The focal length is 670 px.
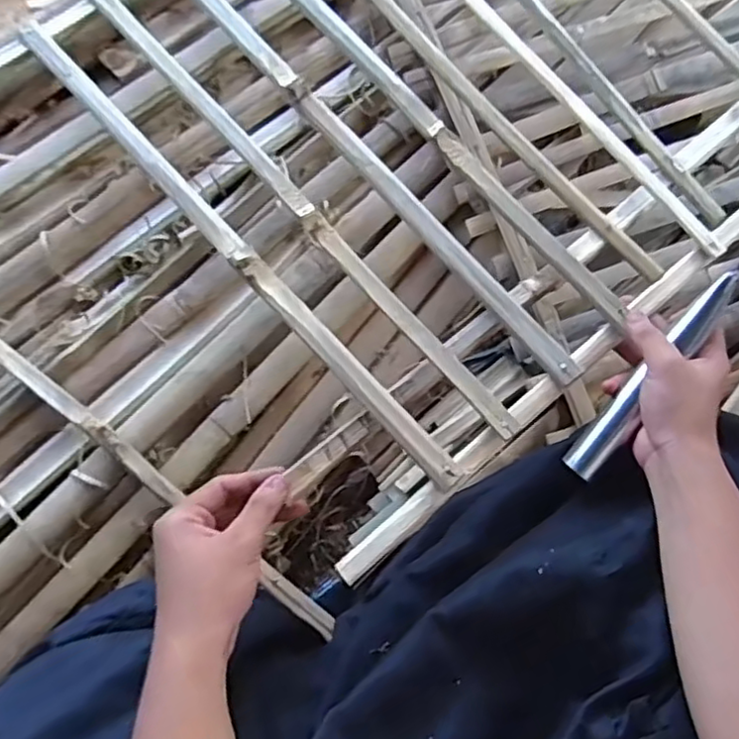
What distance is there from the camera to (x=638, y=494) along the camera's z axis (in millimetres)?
437

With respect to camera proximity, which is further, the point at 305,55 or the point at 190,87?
the point at 305,55

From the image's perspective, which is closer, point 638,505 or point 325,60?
point 638,505

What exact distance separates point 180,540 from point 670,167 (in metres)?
0.46

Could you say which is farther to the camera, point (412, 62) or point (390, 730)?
point (412, 62)

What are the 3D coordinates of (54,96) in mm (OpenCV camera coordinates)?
(-269, -242, 683)

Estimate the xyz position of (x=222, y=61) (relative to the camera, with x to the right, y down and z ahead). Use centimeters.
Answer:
(-12.4, -27.8, 66.6)

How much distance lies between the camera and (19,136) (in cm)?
67.3

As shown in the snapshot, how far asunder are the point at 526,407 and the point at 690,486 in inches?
4.90

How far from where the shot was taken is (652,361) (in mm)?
432

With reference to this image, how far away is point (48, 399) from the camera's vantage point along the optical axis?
0.60 metres

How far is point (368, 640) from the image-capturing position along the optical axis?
479mm

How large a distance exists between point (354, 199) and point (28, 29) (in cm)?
30.0

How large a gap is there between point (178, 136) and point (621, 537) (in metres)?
0.51

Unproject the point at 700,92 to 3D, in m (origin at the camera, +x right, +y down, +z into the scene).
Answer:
(0.336, -0.279, 0.636)

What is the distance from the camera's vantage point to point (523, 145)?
547mm

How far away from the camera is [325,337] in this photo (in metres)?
0.50

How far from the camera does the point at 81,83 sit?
24.23 inches

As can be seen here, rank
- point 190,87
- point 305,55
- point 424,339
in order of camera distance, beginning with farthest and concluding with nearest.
1. point 305,55
2. point 190,87
3. point 424,339

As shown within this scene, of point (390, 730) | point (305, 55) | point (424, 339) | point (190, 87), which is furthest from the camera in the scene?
point (305, 55)

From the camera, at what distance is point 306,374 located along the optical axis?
2.031 ft

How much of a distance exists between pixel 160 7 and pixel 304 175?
197mm

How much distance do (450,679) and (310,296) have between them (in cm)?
34.5
